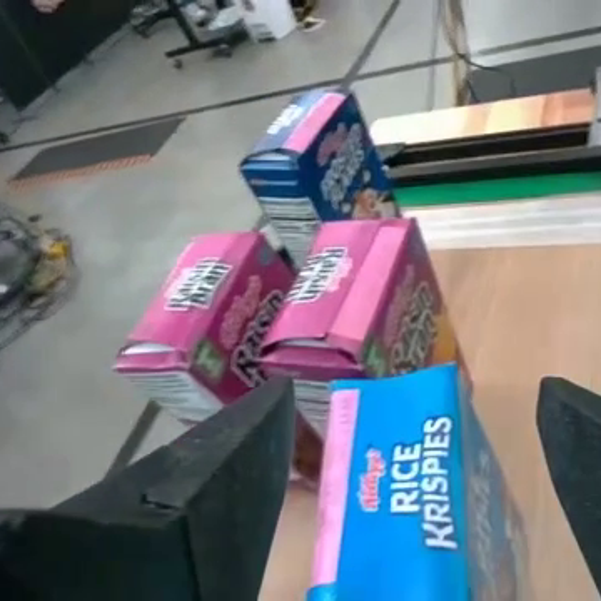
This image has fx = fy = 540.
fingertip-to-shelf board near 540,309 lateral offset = 0.087 meters to the right
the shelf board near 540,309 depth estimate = 0.310 meters
